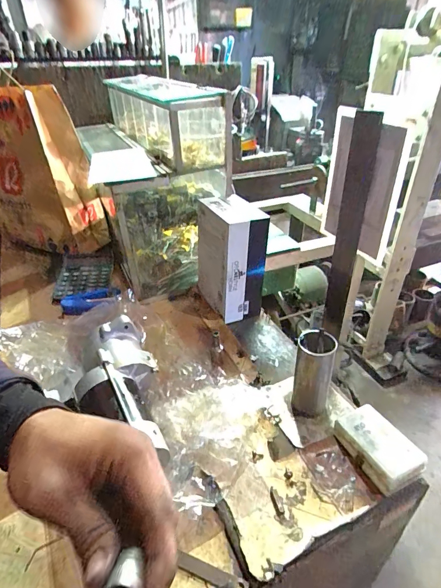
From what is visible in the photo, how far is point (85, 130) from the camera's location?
105.2 centimetres

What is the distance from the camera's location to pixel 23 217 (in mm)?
936

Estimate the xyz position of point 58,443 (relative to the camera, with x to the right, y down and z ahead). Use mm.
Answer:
(-103, 94, 228)

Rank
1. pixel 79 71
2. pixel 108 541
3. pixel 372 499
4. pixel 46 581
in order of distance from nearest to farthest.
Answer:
pixel 108 541 < pixel 46 581 < pixel 372 499 < pixel 79 71

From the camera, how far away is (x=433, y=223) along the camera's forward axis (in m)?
1.640

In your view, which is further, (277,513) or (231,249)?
(231,249)

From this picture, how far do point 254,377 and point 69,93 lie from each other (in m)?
1.139

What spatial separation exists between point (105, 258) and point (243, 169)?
3.043 ft

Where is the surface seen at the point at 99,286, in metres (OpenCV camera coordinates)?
(-0.277, -0.017, 0.825)

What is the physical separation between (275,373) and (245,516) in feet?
0.754

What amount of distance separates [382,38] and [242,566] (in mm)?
1499

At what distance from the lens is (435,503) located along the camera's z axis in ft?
4.130

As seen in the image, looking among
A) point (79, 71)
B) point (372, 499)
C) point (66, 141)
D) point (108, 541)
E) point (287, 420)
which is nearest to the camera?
point (108, 541)

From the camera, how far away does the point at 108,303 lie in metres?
0.746

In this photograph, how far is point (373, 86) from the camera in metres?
1.433

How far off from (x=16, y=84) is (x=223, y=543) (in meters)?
1.009

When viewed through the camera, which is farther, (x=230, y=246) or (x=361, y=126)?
(x=230, y=246)

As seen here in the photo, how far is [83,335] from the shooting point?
0.620m

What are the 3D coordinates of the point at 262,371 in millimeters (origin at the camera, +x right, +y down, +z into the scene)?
(71, 132, 613)

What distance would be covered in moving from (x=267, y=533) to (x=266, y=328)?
14.41 inches

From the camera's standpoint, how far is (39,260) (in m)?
1.006

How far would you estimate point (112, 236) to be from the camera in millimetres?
972

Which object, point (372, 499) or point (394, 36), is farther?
point (394, 36)
